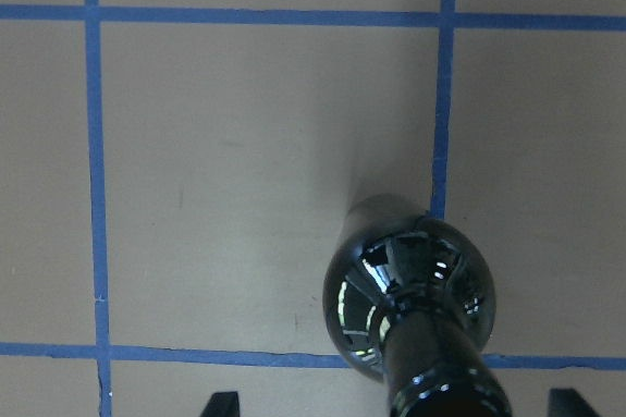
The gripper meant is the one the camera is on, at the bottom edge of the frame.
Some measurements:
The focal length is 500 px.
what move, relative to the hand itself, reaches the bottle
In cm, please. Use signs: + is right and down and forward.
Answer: [0.8, -2.8, 1.6]
